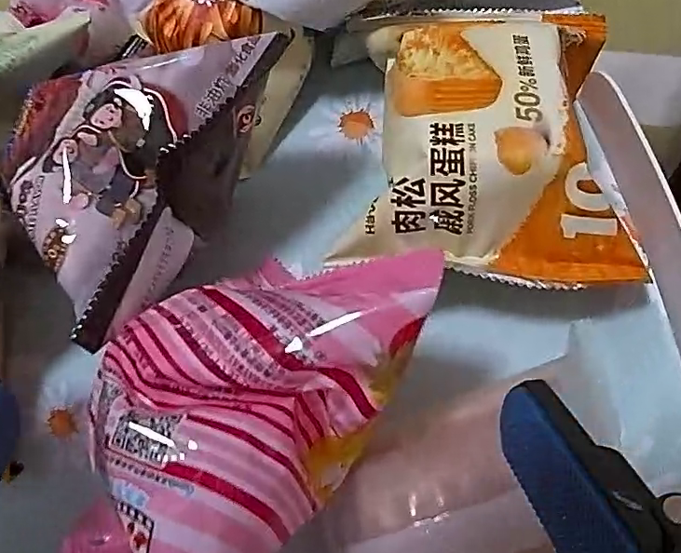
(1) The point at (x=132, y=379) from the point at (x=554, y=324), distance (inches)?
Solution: Approximately 5.4 inches
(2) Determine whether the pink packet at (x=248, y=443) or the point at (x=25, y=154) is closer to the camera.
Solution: The pink packet at (x=248, y=443)
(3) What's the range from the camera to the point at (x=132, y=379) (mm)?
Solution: Approximately 124 millimetres
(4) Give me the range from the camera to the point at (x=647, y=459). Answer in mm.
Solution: Approximately 160 millimetres
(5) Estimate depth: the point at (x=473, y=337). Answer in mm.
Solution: Approximately 193 millimetres
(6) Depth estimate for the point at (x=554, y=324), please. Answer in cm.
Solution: Approximately 18.8 centimetres
